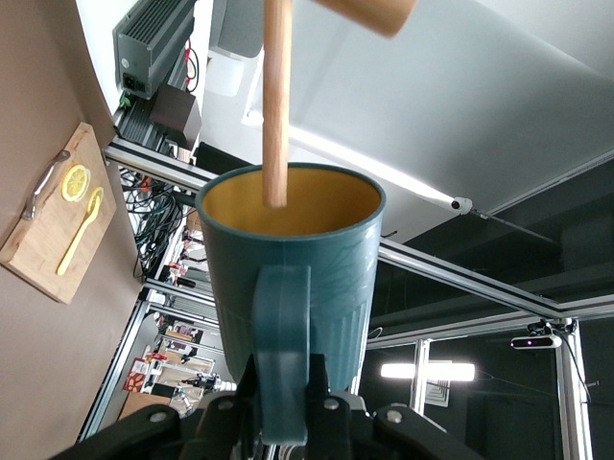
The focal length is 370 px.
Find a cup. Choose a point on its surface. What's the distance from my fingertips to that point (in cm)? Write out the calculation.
Where the fingertips would meet: at (286, 374), depth ~ 16.4 cm
Cup: at (293, 267), depth ~ 12.5 cm
Forward = object depth - fingertip depth = 12.5 - 16.4 = -3.9 cm
Right of the fingertips ~ 0.5 cm
Down from the fingertips ~ -5.1 cm
Total distance = sqrt(forward**2 + right**2 + down**2) = sqrt((-3.9)**2 + 0.5**2 + (-5.1)**2) = 6.4 cm
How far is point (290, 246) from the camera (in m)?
0.123
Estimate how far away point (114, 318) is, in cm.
137.0
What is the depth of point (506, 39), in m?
2.142
